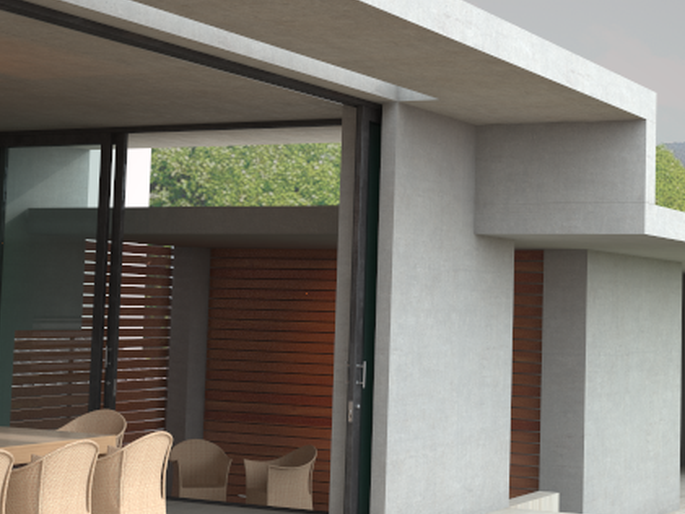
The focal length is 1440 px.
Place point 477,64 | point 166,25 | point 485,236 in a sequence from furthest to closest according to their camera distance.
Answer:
point 485,236 > point 477,64 > point 166,25

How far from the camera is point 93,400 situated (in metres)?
13.1

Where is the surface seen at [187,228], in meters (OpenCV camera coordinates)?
(-1.42, -0.27, 13.47)

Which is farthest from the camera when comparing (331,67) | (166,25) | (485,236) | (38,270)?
(38,270)

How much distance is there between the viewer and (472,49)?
8.51 meters

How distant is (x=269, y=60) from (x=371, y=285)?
235cm

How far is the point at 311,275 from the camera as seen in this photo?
644 inches

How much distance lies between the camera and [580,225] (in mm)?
11533

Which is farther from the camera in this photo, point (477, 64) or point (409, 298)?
point (409, 298)

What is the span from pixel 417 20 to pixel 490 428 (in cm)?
537

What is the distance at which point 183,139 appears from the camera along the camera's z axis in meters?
13.9

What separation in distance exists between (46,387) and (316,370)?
3.76 meters

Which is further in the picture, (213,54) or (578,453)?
(578,453)

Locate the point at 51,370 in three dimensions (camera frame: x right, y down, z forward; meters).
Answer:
(-2.61, 1.01, 13.35)

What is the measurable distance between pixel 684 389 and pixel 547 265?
866cm

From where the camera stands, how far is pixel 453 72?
369 inches

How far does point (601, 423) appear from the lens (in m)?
14.7

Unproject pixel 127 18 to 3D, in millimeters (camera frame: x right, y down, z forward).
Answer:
(-1184, -1323, 8033)

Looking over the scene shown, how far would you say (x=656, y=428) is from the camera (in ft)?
53.7

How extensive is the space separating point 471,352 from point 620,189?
186 cm

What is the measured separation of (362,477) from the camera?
1086 centimetres

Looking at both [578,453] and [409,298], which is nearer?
[409,298]

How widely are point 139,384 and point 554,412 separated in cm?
493
